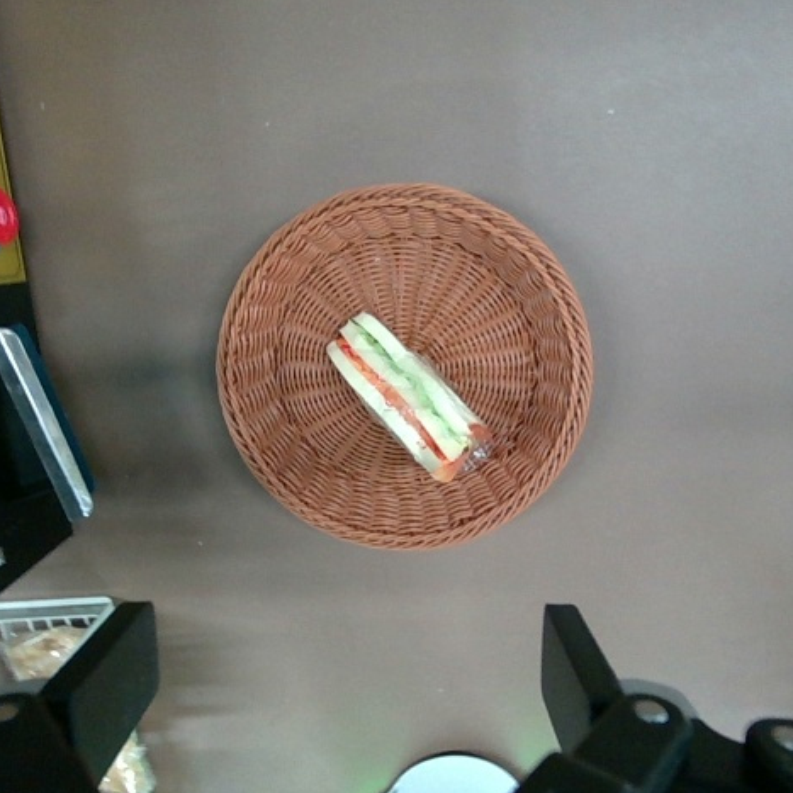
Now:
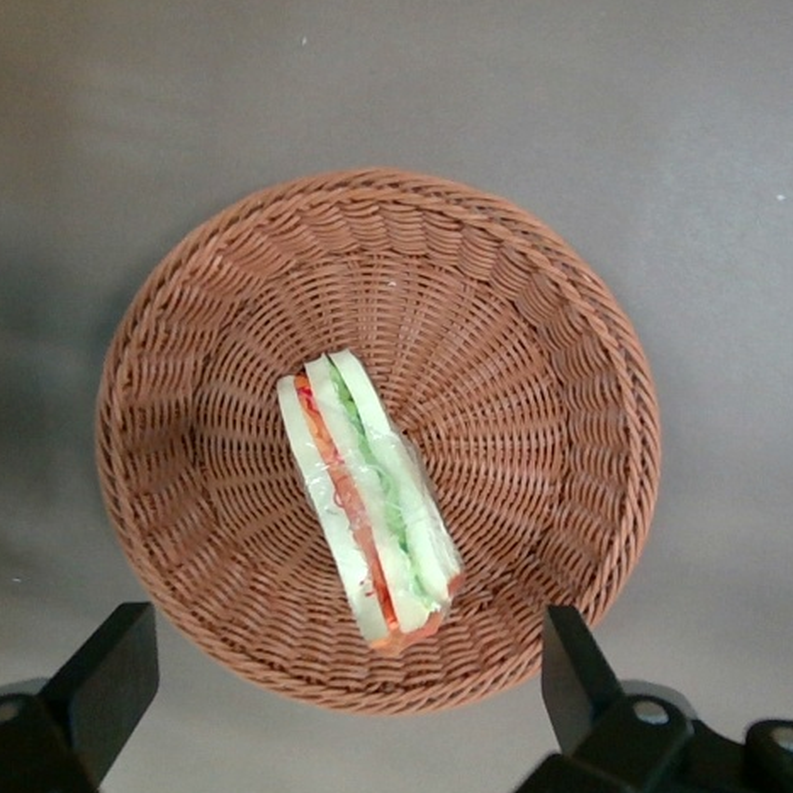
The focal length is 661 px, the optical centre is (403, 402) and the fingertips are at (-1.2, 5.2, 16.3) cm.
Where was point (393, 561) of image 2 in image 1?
[432, 424]
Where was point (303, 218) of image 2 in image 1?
[307, 239]
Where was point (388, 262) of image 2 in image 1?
[369, 246]
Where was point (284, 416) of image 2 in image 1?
[338, 367]
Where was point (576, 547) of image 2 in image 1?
[555, 388]
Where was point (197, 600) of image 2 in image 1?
[324, 506]
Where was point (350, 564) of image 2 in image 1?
[407, 434]
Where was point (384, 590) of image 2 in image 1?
[432, 442]
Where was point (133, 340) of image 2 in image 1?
[229, 351]
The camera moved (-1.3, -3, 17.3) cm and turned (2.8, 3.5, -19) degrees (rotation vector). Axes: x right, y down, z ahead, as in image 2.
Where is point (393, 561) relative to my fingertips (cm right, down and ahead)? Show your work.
In image 1: (432, 424)
Lens distortion: small
With the camera's turn undone = (432, 424) rotated by (-2.8, -3.5, 19) degrees = (378, 457)
Disparity in y = 457 - 561 = -104 px
Pixels from centre = 457 - 402 = 55 px
Depth = (focal length * move down - pixels from centre * move ahead) / disparity = (661 * (-3) - 55 * 17.3) / (-104) = (-1983 - 951.5) / (-104) = -2934.5 / (-104) = 28.2 cm
Right of the camera = (x - centre x) * depth / focal length = (393 - 403) * 28.2 / 661 = -0.4 cm
Down from the camera = (y - centre y) * depth / focal length = (561 - 402) * 28.2 / 661 = 6.8 cm
From the fingertips = (right, down, depth) - fingertips = (-0.4, 6.8, 28.2) - (-1.2, 5.2, 16.3) = (0.8, 1.6, 11.9) cm
Between the fingers? no
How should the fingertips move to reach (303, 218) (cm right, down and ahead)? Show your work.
In image 1: (307, 239)
Lens distortion: small
With the camera's turn undone = (307, 239) rotated by (-2.8, -3.5, 19) degrees = (321, 242)
Disparity in y = 242 - 218 = 24 px
Pixels from centre = 242 - 402 = -160 px
Depth = (focal length * move down - pixels from centre * move ahead) / disparity = (661 * (-3) - (-160) * 17.3) / 24 = (-1983 - (-2768)) / 24 = 785 / 24 = 32.7 cm
Right of the camera = (x - centre x) * depth / focal length = (303 - 403) * 32.7 / 661 = -4.9 cm
Down from the camera = (y - centre y) * depth / focal length = (218 - 402) * 32.7 / 661 = -9.1 cm
From the fingertips = (right, down, depth) - fingertips = (-4.9, -9.1, 32.7) - (-1.2, 5.2, 16.3) = (-3.7, -14.3, 16.4) cm
Between the fingers? no
